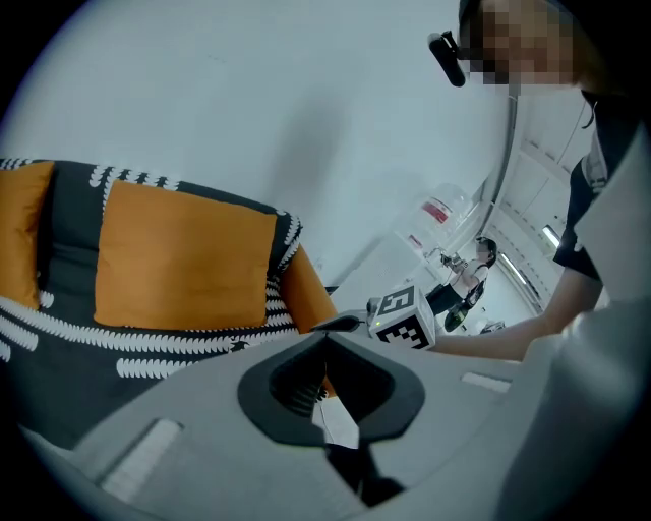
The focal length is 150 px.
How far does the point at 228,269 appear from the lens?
397 millimetres

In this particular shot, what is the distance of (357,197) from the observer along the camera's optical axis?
0.78m

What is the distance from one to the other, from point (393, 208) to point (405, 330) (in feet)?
3.19

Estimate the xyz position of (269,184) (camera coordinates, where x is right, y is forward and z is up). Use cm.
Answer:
(-22.0, 54.7, 28.7)

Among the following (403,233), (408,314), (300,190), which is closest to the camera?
(408,314)

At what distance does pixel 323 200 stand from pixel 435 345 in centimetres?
68.7

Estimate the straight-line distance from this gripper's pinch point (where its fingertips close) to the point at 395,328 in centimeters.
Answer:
9.1

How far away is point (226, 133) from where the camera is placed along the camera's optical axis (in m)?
0.35

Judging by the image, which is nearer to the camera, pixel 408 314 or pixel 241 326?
pixel 408 314

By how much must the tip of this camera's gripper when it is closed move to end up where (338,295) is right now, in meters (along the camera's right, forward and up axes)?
(0.099, 1.141, -0.260)

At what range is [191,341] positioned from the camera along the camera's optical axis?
0.32 metres

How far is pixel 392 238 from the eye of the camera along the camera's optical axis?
3.252ft

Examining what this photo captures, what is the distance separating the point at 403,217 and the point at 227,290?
113.9 cm

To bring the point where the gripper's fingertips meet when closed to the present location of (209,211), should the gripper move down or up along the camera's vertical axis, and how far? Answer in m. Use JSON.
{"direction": "up", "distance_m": 0.183}

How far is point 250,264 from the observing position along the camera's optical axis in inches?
17.80

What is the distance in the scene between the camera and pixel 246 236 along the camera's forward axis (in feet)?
1.46

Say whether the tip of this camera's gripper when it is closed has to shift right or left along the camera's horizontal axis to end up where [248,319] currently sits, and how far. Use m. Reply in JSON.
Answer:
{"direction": "left", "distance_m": 0.258}

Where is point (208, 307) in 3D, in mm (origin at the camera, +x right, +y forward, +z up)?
(-330, 360, -141)

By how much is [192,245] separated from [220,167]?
295 millimetres

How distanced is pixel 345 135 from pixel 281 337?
815 millimetres

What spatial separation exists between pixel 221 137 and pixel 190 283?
1.472 ft

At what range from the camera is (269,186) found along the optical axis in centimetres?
55.2

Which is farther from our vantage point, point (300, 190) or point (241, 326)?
point (300, 190)

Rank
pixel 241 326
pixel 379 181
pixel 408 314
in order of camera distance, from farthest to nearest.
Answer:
pixel 379 181
pixel 241 326
pixel 408 314

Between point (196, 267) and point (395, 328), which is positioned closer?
point (395, 328)

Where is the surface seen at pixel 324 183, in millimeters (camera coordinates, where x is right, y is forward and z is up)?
(-2, 643, 331)

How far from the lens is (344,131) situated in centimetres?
49.9
